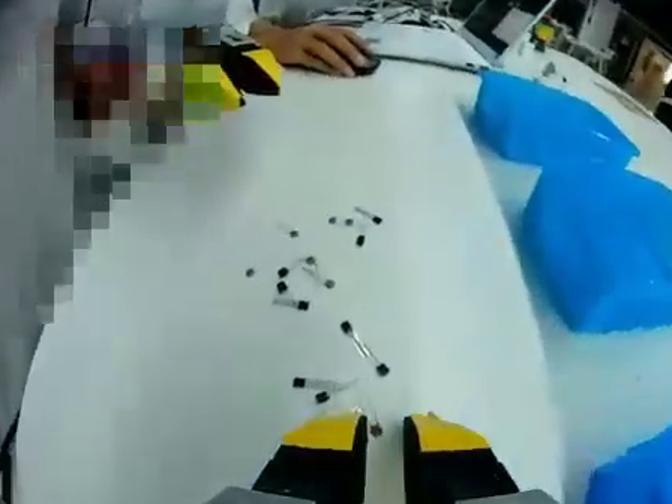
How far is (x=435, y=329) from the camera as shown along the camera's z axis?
14.8cm

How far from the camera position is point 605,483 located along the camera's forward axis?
7.1 cm

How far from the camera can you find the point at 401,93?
13.35 inches

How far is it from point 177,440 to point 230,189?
0.549 feet

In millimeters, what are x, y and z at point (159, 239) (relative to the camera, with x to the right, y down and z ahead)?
(-120, -10, 191)

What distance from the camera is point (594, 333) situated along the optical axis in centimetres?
13.7

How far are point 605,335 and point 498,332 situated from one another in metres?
0.080

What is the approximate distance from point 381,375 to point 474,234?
112 mm

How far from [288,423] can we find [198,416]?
4.3cm

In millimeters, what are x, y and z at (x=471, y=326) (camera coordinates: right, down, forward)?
(69, 38, 147)

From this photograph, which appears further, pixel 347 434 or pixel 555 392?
pixel 555 392

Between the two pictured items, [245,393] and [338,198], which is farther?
[338,198]

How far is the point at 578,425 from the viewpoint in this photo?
0.345 feet

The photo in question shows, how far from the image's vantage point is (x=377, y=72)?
0.393 metres

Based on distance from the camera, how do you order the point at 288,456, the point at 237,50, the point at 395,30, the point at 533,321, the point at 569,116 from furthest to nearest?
the point at 395,30 → the point at 569,116 → the point at 237,50 → the point at 533,321 → the point at 288,456

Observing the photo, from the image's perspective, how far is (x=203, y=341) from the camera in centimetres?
14.6

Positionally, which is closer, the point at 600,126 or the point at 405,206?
the point at 405,206

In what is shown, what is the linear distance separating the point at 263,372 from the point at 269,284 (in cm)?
4.9

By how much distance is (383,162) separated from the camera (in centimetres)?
23.8

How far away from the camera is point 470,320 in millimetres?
150

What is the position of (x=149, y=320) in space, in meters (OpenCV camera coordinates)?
(-0.106, 0.036, 0.152)

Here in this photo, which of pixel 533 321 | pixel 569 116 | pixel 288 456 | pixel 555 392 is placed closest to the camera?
pixel 288 456

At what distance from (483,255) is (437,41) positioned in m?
0.583
